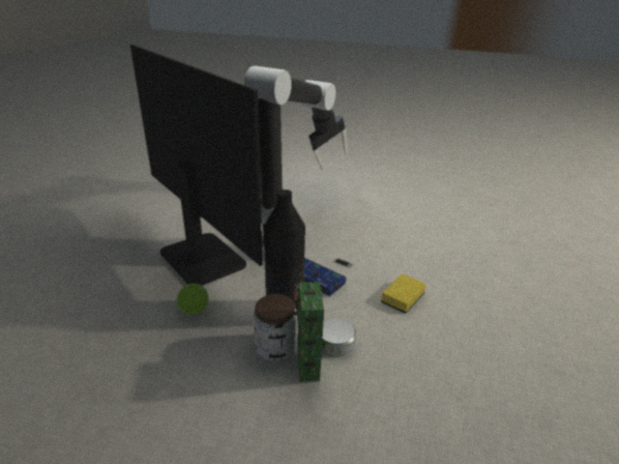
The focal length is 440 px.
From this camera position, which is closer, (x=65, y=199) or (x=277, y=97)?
(x=277, y=97)

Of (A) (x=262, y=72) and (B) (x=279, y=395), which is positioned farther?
(A) (x=262, y=72)

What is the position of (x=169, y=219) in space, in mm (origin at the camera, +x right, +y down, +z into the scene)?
(-444, -38, 1411)

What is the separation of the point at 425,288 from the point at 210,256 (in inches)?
22.75

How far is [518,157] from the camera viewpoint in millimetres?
1997

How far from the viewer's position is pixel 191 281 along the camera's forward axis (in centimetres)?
112.1

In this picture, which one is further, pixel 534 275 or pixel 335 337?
pixel 534 275

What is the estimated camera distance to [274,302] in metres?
0.900

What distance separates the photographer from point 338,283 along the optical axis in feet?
3.659

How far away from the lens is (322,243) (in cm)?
131.7

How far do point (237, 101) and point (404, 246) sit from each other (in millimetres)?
705

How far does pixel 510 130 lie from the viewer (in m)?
2.346

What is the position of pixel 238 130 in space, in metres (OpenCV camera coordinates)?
(-0.136, -0.195, 0.848)

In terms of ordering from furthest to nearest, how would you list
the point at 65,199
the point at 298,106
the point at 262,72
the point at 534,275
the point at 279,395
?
1. the point at 298,106
2. the point at 65,199
3. the point at 534,275
4. the point at 262,72
5. the point at 279,395

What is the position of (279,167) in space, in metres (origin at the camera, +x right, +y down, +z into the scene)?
(-0.076, -0.161, 1.111)

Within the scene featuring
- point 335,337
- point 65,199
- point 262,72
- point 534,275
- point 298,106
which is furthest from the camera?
point 298,106

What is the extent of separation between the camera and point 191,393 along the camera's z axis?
2.752 ft

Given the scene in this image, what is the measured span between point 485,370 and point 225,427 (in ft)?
1.728

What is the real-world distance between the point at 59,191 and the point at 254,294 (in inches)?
36.33

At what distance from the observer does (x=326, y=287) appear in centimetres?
109.5

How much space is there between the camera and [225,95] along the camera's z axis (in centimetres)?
84.5

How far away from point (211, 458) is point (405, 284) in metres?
0.598

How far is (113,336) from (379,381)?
57.3 cm
